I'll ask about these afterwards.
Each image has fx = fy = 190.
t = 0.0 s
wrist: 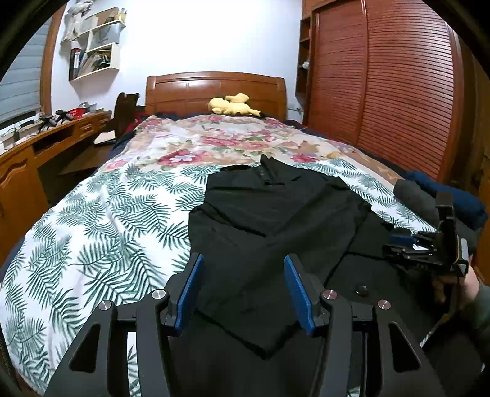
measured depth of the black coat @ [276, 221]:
13.1 in
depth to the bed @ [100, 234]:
10.0 in
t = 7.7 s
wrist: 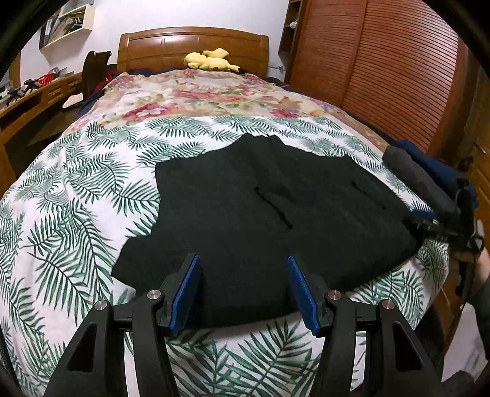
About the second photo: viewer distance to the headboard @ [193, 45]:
48.7 in
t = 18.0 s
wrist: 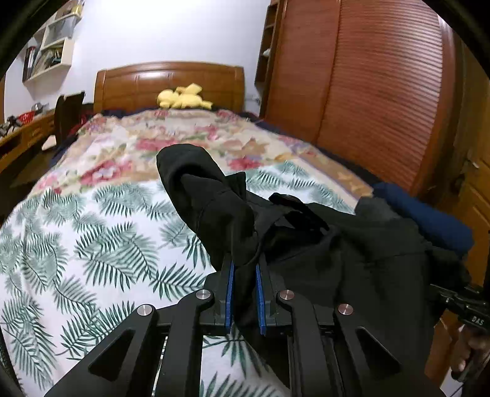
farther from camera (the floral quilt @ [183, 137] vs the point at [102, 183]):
the floral quilt @ [183, 137]
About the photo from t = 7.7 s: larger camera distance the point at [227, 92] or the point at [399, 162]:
the point at [227, 92]
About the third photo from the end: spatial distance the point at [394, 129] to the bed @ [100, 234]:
47.6 in
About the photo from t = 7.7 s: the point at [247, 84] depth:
43.8 in
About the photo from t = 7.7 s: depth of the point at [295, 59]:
50.6 in
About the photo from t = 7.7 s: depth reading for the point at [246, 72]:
54.9 in
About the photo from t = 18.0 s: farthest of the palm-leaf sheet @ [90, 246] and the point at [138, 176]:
the point at [138, 176]
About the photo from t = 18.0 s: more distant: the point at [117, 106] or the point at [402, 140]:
the point at [117, 106]
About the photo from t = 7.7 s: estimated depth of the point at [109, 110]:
23.7 in
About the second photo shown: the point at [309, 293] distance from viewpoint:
3.1 in
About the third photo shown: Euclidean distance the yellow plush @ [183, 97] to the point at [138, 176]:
45.4 in
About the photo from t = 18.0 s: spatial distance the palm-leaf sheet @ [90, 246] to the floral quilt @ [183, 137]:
32.2 in
